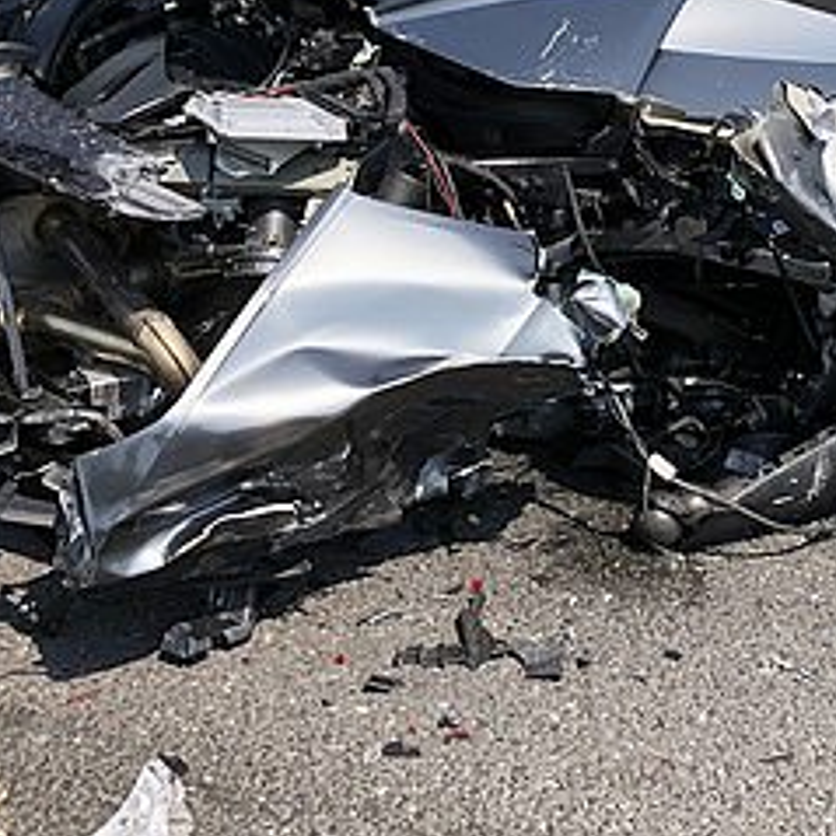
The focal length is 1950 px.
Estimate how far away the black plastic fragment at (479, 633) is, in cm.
326.2
